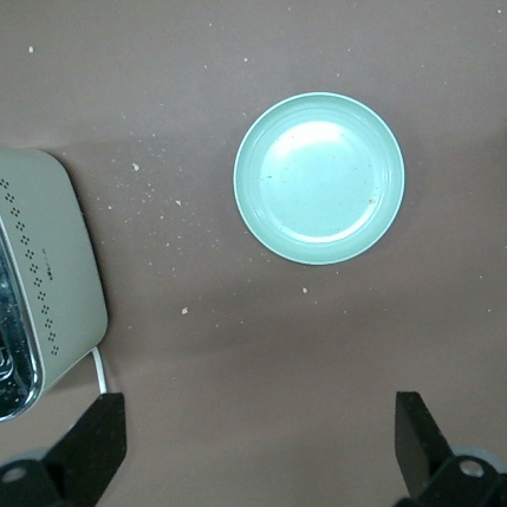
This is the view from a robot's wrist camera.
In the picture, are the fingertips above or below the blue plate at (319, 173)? The fingertips appear below the blue plate at (319, 173) in the picture.
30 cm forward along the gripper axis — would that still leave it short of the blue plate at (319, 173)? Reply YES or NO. YES
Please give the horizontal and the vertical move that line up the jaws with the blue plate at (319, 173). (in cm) Shift 4.4 cm to the right and 9.4 cm up.
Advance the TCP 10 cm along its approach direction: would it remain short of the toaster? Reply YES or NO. YES
